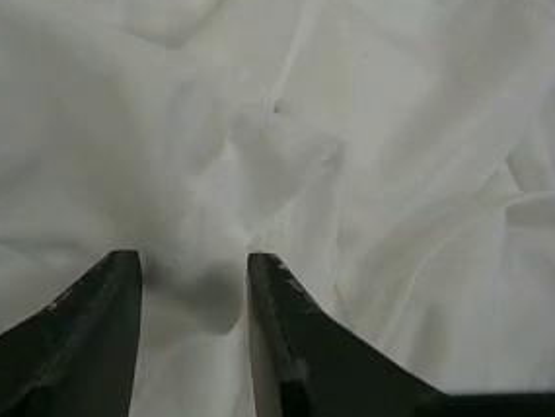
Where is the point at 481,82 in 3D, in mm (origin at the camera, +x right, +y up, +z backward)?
(53, 33, -204)

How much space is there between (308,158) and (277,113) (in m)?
0.013

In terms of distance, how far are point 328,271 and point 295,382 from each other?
0.102 metres

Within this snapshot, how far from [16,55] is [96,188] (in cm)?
3.0

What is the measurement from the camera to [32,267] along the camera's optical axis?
0.152 m

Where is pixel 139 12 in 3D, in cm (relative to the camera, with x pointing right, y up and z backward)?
(-2.9, 4.1, -15.4)

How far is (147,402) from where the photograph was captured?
6.86 inches

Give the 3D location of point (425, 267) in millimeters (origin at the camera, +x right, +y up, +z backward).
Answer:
(38, -15, -200)

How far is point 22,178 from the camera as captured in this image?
0.477ft

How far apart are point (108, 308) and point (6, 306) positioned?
0.040 meters

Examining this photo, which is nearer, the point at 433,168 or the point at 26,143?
the point at 26,143

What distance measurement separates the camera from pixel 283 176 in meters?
0.171

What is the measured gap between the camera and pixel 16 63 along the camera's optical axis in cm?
13.9

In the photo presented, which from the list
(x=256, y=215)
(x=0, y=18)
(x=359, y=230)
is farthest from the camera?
(x=359, y=230)

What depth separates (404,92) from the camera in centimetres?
19.7

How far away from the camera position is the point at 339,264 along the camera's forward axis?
193 millimetres

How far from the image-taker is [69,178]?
0.148m

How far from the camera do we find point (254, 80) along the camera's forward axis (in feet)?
0.548

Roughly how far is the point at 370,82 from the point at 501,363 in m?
0.088

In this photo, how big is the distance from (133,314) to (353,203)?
0.218 feet

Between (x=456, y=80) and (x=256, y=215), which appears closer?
(x=256, y=215)

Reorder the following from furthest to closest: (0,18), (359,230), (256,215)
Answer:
(359,230) > (256,215) > (0,18)
